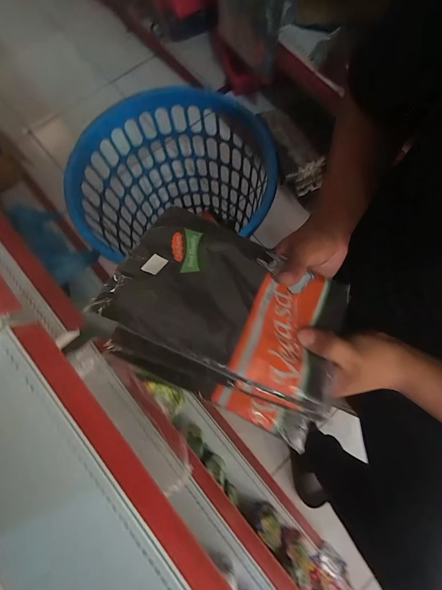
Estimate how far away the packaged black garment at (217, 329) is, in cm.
30.7
